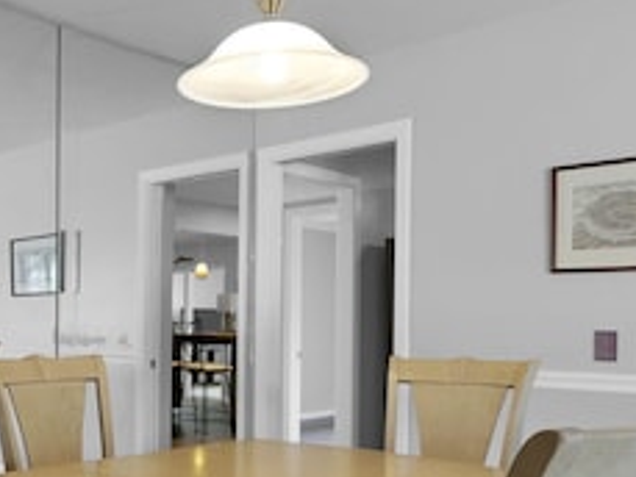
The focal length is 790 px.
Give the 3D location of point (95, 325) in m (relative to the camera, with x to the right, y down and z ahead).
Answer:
(-1.14, 0.45, 3.87)

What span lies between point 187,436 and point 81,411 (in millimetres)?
4102

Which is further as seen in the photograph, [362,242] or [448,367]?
[362,242]

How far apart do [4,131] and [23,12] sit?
59cm

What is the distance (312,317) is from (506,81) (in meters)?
5.03

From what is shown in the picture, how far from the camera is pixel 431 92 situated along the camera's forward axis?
3.85 m

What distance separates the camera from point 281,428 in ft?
15.1

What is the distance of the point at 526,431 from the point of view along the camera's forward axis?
11.4 ft

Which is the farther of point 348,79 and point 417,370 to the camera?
point 417,370

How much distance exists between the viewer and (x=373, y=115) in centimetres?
400

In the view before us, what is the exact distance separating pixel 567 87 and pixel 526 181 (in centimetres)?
39

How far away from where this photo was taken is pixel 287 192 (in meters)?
5.10

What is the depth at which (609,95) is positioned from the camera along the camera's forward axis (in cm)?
341

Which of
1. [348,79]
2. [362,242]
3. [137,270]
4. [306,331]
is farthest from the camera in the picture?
[306,331]

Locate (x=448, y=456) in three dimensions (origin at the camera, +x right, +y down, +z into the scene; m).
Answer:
(0.41, 0.72, 2.61)

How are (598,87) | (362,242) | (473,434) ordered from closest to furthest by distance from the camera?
1. (473,434)
2. (598,87)
3. (362,242)

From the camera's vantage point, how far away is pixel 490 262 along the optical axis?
3.60 meters

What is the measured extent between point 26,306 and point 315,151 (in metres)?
1.69

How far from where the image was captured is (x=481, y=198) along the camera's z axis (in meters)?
3.65

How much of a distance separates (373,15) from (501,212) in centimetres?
99

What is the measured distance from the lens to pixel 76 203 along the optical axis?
3.79 meters

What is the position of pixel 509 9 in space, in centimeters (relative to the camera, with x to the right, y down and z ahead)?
(74, -91, 358)
